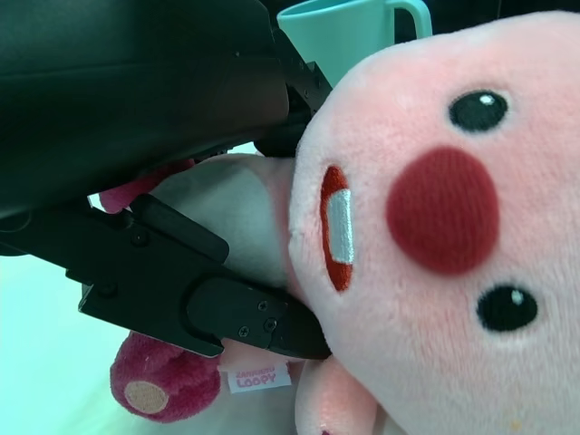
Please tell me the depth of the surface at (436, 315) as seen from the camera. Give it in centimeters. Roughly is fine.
6 centimeters
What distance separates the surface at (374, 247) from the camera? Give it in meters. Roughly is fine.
0.07 meters
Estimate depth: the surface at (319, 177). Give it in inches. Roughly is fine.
3 inches
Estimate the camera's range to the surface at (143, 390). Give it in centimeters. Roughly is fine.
9 centimeters
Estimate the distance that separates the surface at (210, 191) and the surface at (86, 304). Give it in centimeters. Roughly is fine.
4 centimeters
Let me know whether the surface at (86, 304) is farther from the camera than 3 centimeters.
yes
